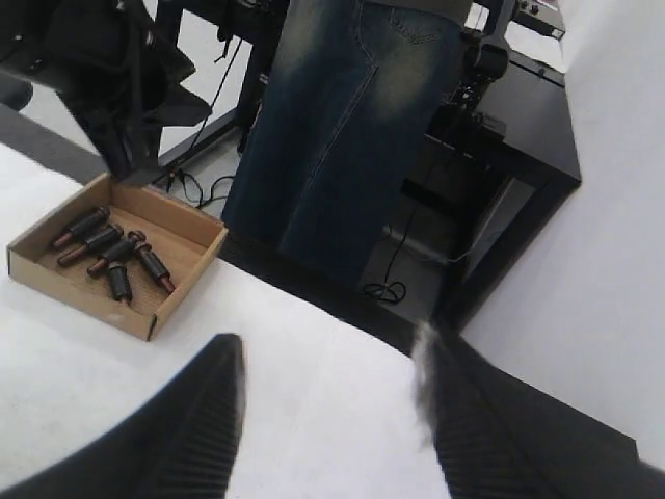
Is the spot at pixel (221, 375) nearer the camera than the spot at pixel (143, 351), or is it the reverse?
The spot at pixel (221, 375)
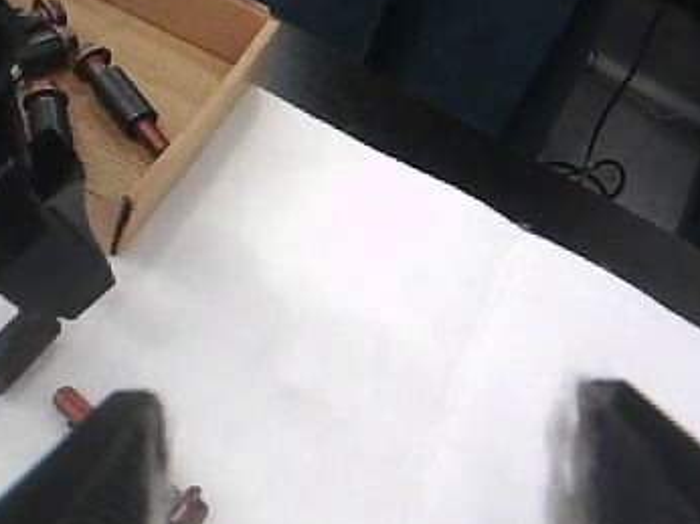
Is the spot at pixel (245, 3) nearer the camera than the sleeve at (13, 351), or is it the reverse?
The sleeve at (13, 351)
